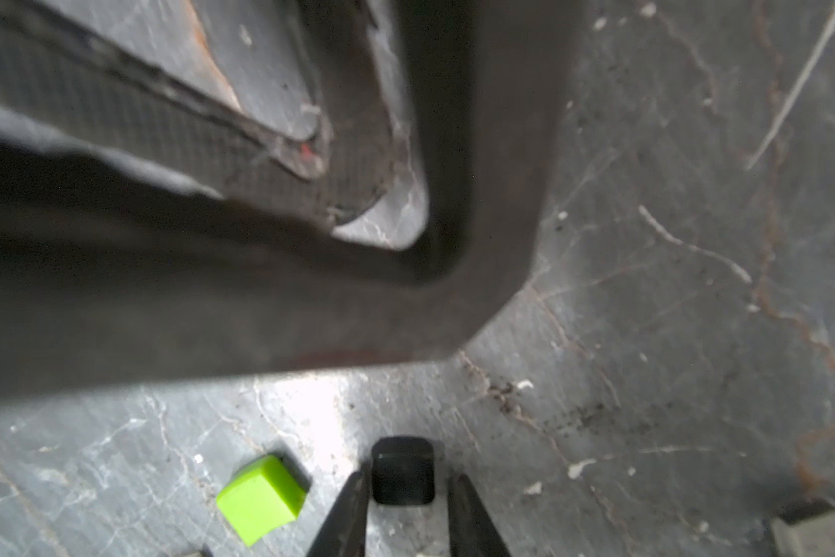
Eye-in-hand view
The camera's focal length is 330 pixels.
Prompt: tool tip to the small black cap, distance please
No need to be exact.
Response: ~1 cm.

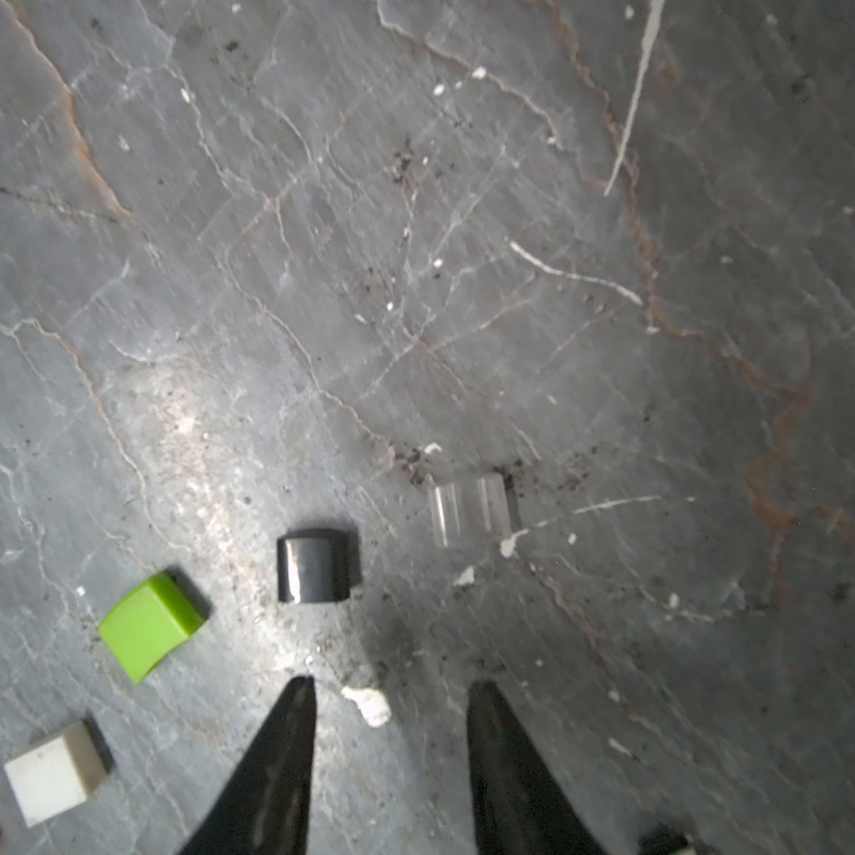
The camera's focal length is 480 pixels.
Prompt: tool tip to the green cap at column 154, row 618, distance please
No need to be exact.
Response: ~6 cm.

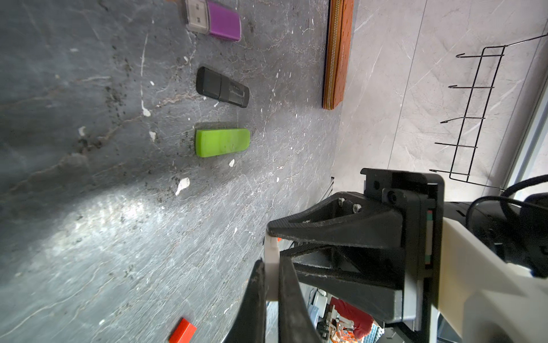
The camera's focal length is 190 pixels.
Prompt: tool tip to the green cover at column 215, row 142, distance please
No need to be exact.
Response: ~9 cm.

